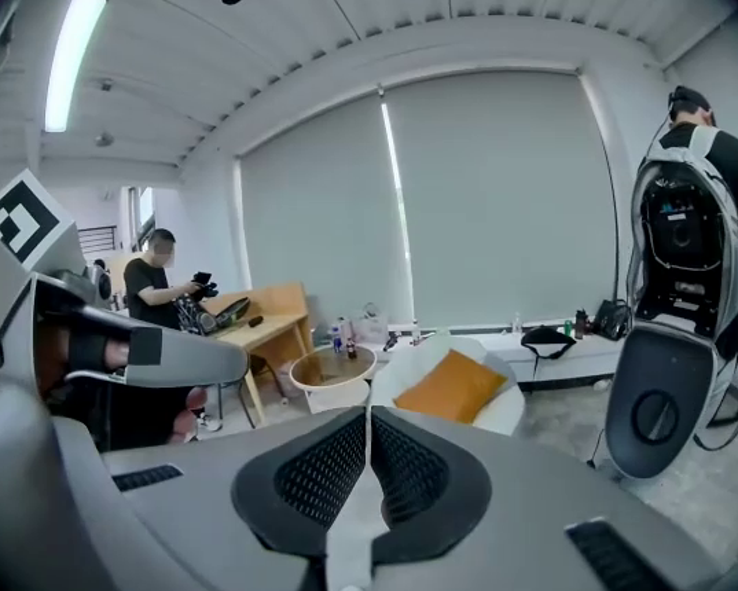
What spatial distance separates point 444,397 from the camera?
97.0cm

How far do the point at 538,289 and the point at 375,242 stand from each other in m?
1.338

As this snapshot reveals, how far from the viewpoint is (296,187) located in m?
1.824

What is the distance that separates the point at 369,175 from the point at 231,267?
172.7 centimetres

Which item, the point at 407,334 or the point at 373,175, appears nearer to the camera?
the point at 373,175

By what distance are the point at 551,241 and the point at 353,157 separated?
5.609 feet

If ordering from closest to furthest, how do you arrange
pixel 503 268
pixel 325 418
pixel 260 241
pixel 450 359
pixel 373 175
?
pixel 325 418 → pixel 450 359 → pixel 503 268 → pixel 373 175 → pixel 260 241

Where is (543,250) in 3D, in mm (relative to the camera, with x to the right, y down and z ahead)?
(1286, -342, 1239)

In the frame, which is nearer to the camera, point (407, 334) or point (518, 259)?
point (518, 259)

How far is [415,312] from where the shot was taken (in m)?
1.664

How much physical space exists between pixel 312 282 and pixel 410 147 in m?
1.449

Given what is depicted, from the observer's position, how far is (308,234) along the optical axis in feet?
6.137

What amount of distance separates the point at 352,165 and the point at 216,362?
1890 millimetres

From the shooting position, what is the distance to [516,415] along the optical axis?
0.799 metres

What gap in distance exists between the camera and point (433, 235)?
4.924 ft

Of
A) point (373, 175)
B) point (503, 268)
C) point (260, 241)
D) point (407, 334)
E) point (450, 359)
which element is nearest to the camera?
point (450, 359)

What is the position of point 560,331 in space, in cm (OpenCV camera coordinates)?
(150.0, 27.6, 125.6)

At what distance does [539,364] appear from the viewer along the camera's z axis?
1187mm

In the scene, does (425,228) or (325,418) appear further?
(425,228)

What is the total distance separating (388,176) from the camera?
153.5 cm

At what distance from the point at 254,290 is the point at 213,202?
123.1cm

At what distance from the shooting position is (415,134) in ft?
4.515

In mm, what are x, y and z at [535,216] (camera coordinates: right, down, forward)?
(1207, -589, 1215)
